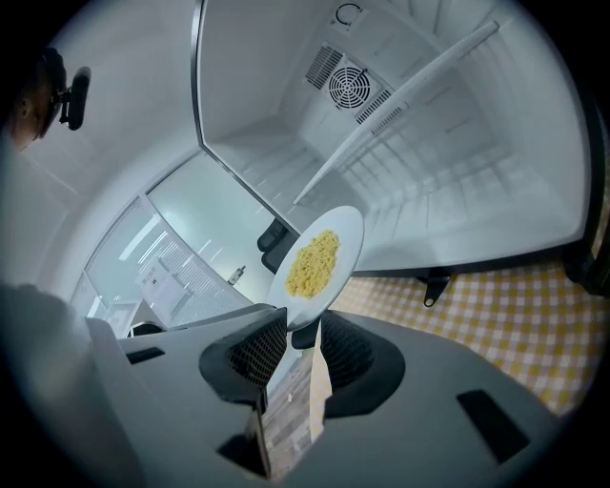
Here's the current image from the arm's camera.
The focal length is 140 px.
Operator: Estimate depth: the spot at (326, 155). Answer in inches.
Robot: ~13.2 inches
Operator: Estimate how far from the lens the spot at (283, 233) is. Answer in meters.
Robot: ~1.236 meters
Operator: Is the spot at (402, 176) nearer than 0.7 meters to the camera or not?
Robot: yes
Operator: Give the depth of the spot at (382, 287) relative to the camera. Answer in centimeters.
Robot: ~25.0 centimeters
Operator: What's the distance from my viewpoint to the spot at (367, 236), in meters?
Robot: ~0.300 meters
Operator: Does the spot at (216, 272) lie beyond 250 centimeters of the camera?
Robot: no
